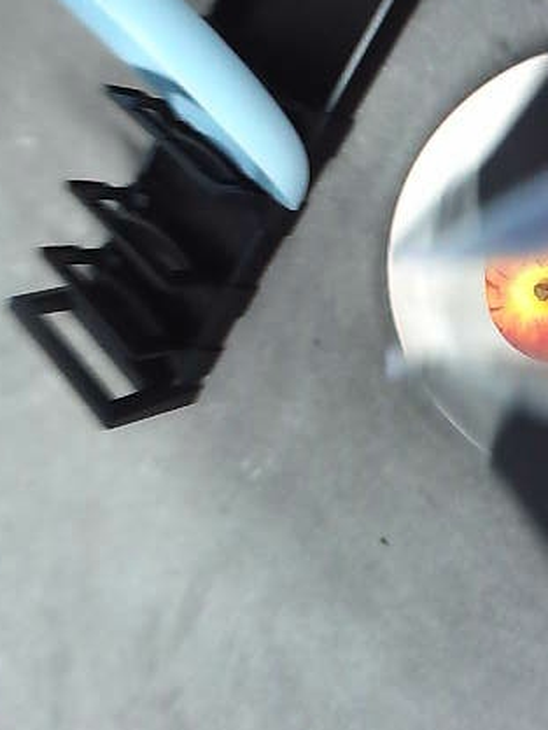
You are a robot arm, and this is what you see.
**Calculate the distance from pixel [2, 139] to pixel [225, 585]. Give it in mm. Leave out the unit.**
394

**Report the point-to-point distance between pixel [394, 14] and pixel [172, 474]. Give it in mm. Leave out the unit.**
343

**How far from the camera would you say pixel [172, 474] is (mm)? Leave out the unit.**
575

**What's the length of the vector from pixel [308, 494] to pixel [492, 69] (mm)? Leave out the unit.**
270

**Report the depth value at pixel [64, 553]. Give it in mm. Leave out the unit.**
672

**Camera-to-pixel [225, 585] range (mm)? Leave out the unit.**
559

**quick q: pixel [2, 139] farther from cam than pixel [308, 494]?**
yep

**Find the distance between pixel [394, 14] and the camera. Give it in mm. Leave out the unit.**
396

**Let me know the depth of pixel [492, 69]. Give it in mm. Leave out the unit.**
384

